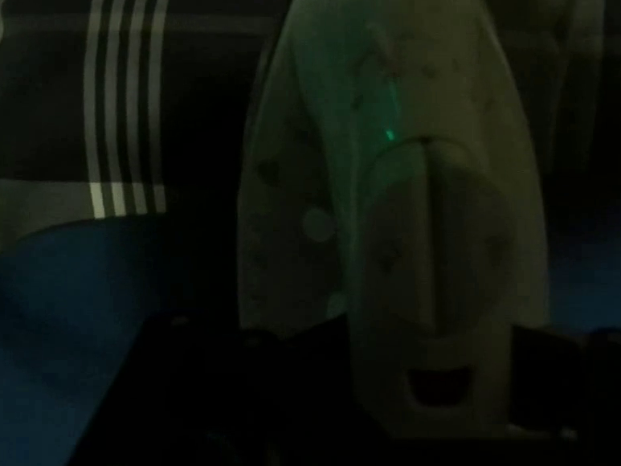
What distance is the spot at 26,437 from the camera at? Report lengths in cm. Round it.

28 centimeters

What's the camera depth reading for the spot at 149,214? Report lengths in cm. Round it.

27 centimeters

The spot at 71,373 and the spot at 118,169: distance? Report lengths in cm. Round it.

10 centimeters

